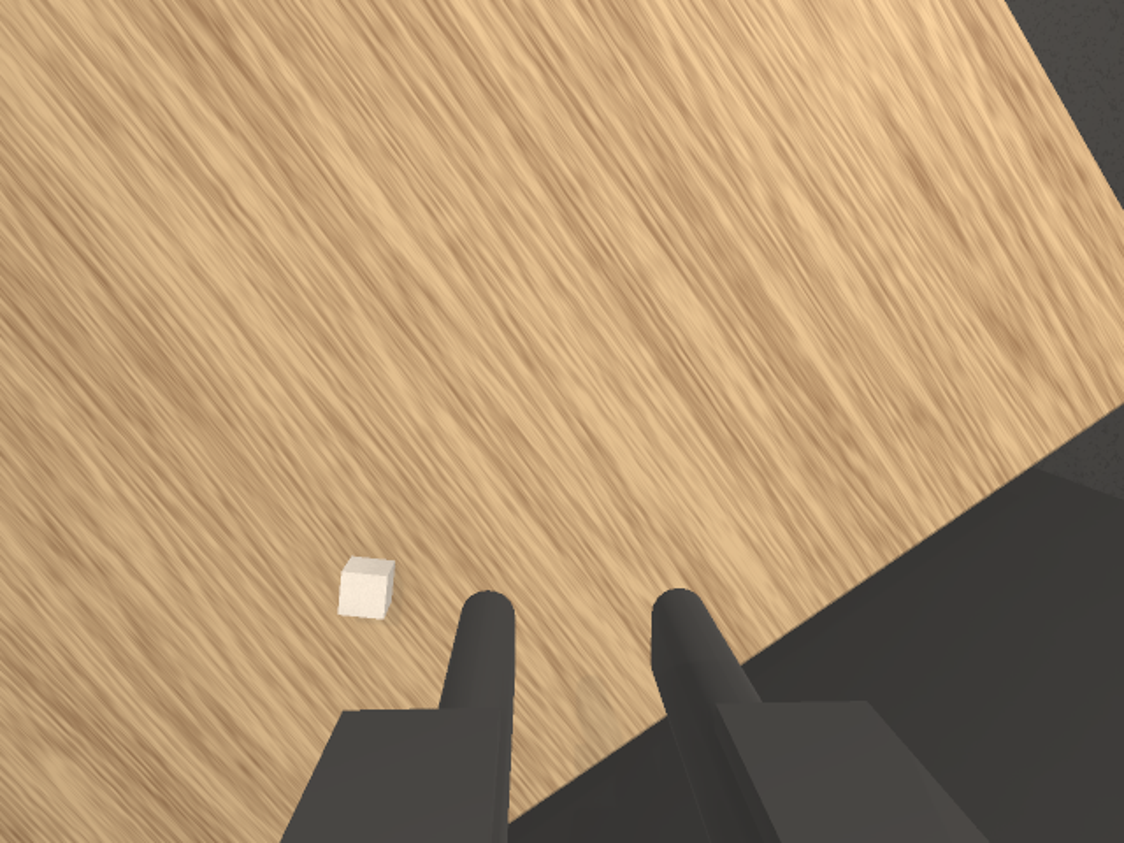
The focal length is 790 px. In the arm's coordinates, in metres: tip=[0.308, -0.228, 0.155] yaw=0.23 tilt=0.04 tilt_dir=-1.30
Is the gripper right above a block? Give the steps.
Block: pixel (366, 587)
Where the gripper would land: (557, 463)
Gap right in the image ~ -0.074 m
Gap up in the image ~ -0.043 m
Image right, in the arm's axes = (cos(yaw), sin(yaw)) = (cos(0.23), sin(0.23)) = (0.974, 0.228)
Image up, in the arm's axes = (-sin(yaw), cos(yaw)) = (-0.228, 0.974)
Move = gap right * image right + gap up * image up = -0.074 * (0.974, 0.228) + (-0.043) * (-0.228, 0.974) = (-0.062, -0.059) m
Goal = tip + move = (0.308, -0.228) + (-0.062, -0.059) = (0.246, -0.287) m
Length of the move = sqrt((-0.062)**2 + (-0.059)**2) = 0.086 m
Lined up (within 0.02 m)? 0.086 >= 0.02, so no
